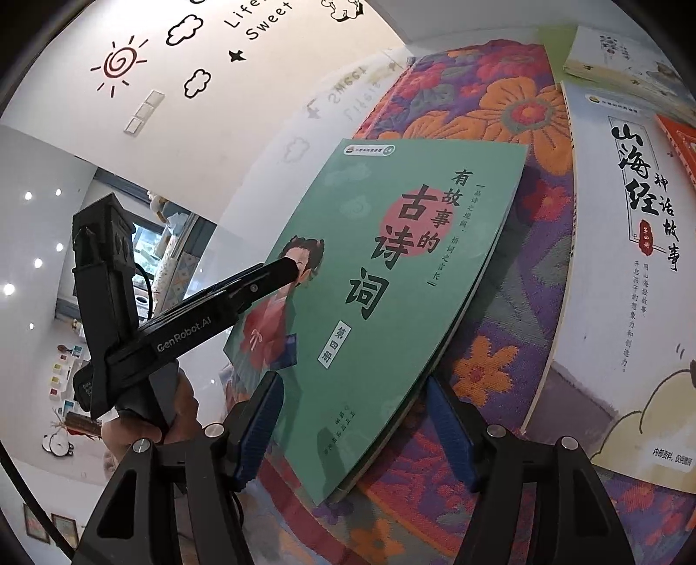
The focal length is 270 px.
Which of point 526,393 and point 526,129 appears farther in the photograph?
point 526,129

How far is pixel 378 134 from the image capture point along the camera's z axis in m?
0.211

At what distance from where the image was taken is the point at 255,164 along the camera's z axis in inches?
19.14

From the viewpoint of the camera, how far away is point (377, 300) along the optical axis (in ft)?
0.445

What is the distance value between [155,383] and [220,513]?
128 mm

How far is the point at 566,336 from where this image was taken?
0.081 m

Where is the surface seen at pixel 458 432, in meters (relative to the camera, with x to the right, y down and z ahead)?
(0.035, 0.041, 0.076)

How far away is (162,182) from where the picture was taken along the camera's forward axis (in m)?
0.965

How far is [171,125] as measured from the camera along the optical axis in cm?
84.9

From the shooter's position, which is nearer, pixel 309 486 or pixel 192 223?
pixel 309 486

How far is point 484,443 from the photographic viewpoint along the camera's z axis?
68 mm

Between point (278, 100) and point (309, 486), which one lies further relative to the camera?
point (278, 100)

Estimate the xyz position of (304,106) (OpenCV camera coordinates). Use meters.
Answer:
(-0.102, -0.438, 0.457)

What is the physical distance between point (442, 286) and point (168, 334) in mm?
134

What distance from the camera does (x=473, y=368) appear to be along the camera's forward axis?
0.351ft

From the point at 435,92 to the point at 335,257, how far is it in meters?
0.191

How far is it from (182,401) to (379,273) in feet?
0.522
